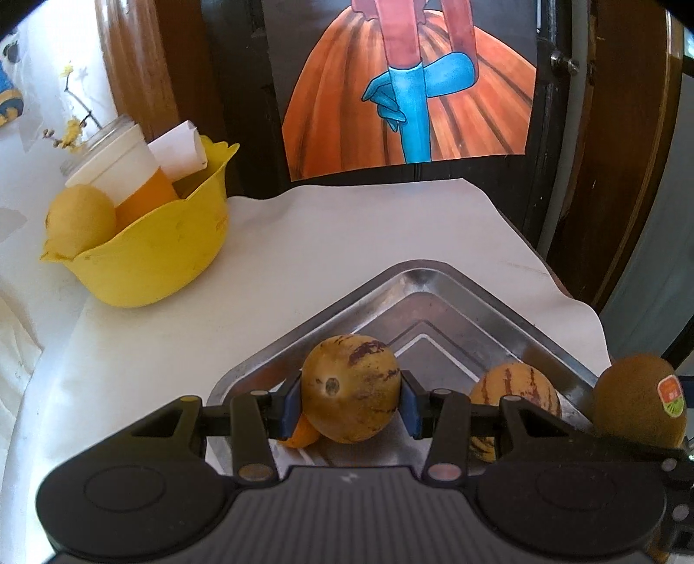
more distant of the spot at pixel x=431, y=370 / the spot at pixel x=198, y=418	the spot at pixel x=431, y=370
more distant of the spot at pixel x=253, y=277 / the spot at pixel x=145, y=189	the spot at pixel x=253, y=277
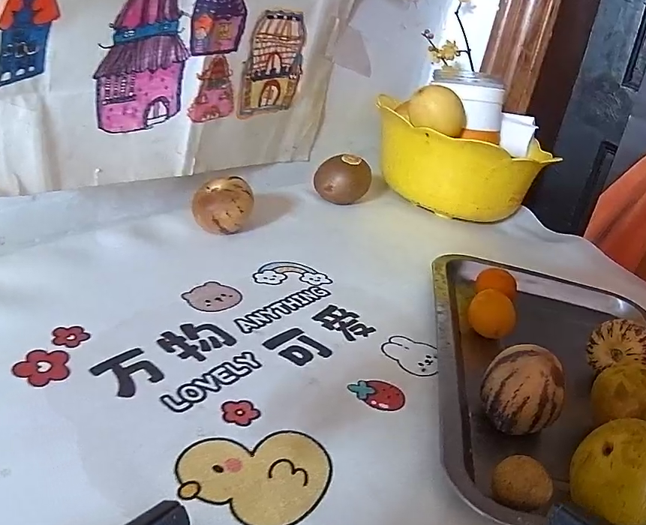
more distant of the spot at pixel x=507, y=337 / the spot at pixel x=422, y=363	the spot at pixel x=507, y=337
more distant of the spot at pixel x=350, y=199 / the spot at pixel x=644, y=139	the spot at pixel x=644, y=139
